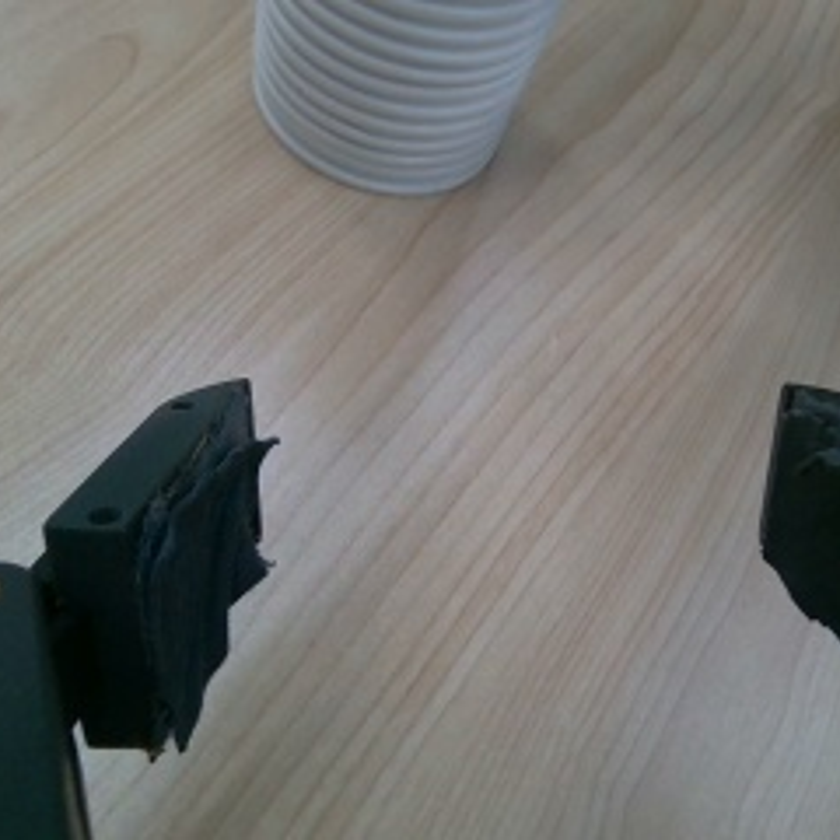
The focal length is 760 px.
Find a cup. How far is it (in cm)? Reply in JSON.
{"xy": [390, 78], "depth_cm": 17.3}
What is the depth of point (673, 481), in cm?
18.8
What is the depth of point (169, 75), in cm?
20.5
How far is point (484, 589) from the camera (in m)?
0.17
